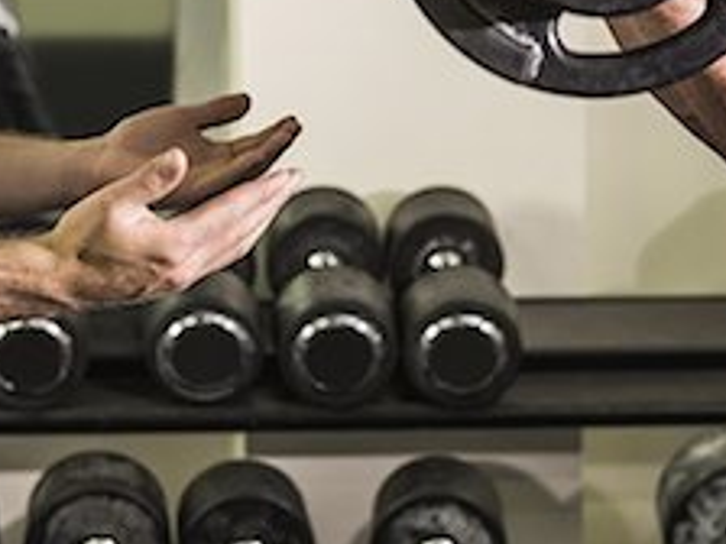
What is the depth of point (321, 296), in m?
3.205
